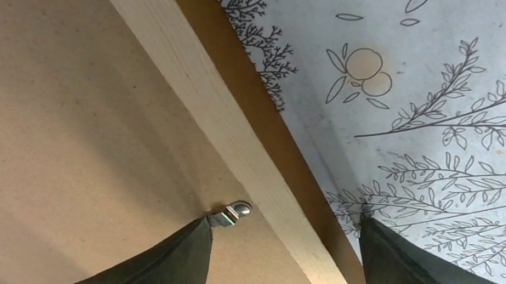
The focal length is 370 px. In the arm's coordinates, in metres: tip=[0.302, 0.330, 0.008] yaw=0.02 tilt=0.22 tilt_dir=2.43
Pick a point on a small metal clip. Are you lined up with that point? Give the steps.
Small metal clip: pixel (224, 218)
Spot straight below the gripper: (285, 227)
Gap right in the image ~ -0.024 m
Gap up in the image ~ 0.005 m
Image right, in the arm's axes = (cos(yaw), sin(yaw)) = (cos(0.02), sin(0.02)) = (1.000, 0.020)
Image up, in the arm's axes = (-sin(yaw), cos(yaw)) = (-0.020, 1.000)
Move = gap right * image right + gap up * image up = -0.024 * (1.000, 0.020) + 0.005 * (-0.020, 1.000) = (-0.024, 0.005) m
New position = tip + move = (0.302, 0.330) + (-0.024, 0.005) = (0.278, 0.335) m
Length of the move = sqrt((-0.024)**2 + 0.005**2) = 0.025 m
Lined up (within 0.02 m)? 0.025 >= 0.02, so no
